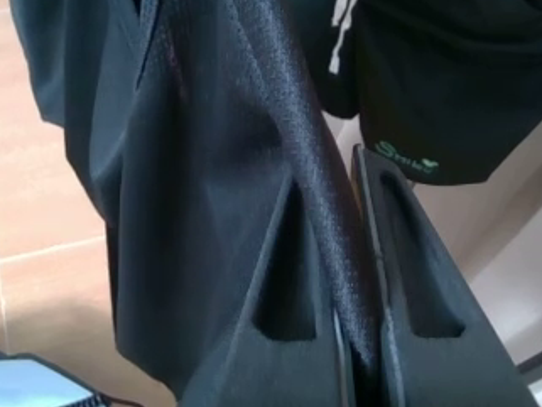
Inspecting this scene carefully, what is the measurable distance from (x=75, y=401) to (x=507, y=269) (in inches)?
29.23

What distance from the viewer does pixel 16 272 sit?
122.6 centimetres

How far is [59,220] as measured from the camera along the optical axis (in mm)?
1306

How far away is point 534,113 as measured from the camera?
57.9 cm

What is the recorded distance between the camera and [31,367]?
95.0cm

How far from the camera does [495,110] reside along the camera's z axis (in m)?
0.586

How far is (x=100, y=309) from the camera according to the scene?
1213 mm

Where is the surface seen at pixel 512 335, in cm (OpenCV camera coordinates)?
(40.5, 22.1, 89.7)

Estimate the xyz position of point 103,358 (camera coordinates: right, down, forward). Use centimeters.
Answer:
(-34.7, 32.4, 116.3)

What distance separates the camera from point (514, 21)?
0.512m

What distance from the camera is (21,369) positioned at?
0.940 m

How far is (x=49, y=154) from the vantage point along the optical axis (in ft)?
4.575

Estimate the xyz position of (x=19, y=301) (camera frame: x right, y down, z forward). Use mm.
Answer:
(-535, 208, 1194)
